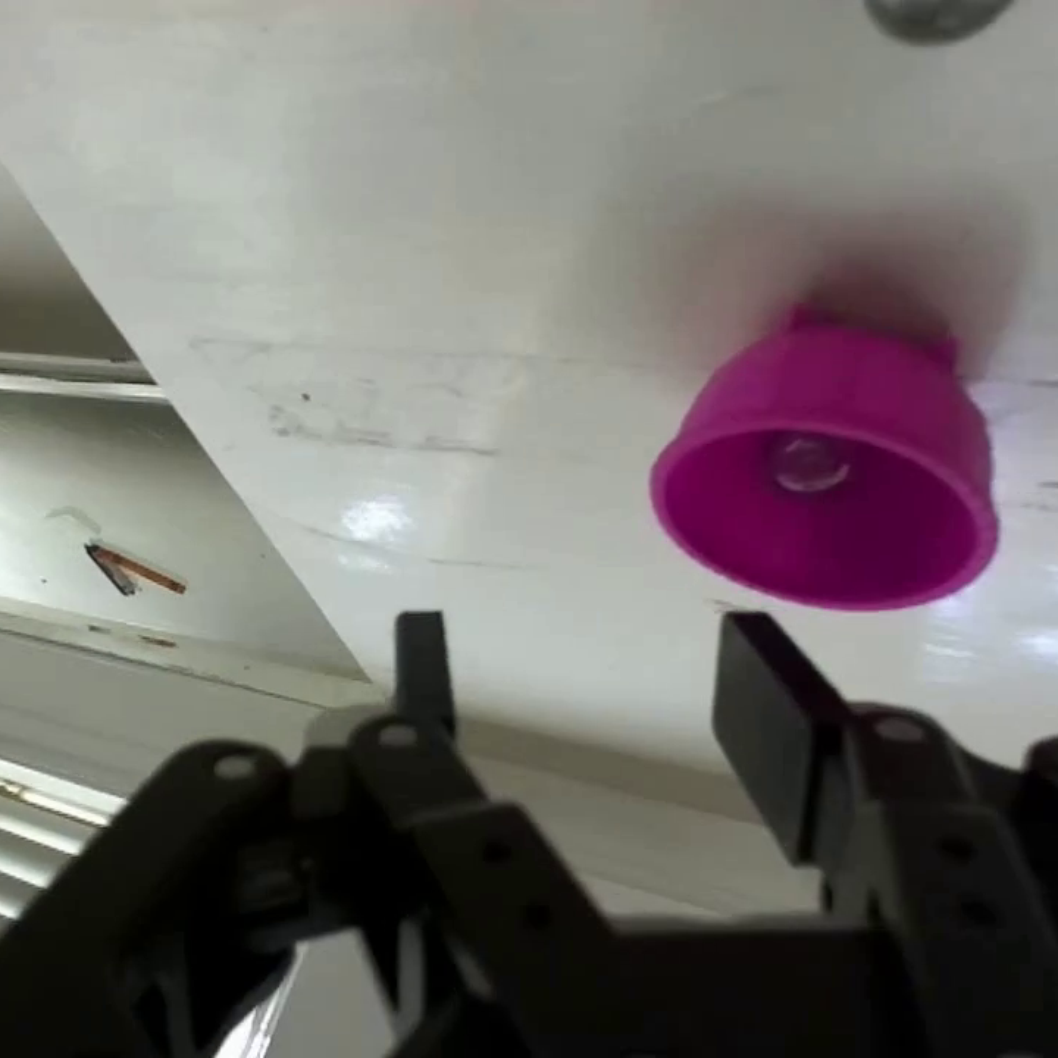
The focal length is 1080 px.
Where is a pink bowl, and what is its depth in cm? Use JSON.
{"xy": [833, 509], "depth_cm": 22.6}
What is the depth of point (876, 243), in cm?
17.8
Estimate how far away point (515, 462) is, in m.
0.273
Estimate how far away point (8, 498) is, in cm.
96.2
